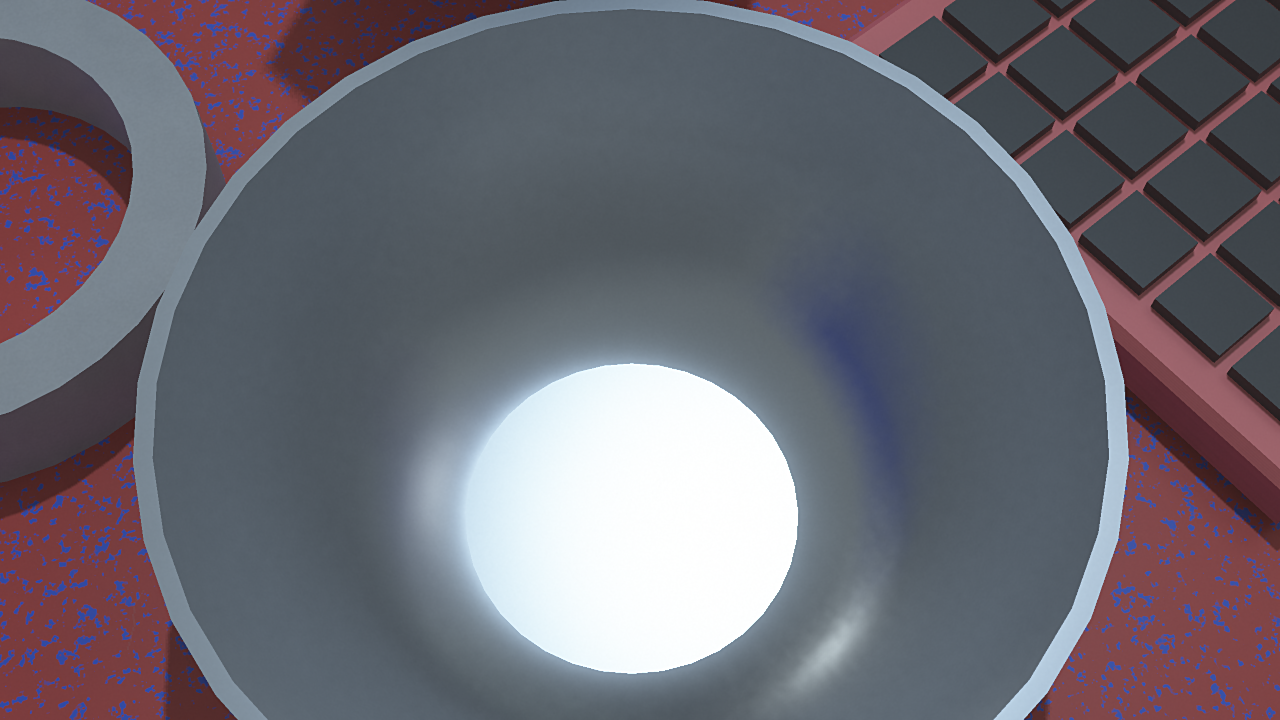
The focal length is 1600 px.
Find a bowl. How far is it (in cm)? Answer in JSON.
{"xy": [630, 391], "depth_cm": 31.0}
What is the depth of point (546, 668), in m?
0.284
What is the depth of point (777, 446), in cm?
30.5
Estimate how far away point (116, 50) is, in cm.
32.3
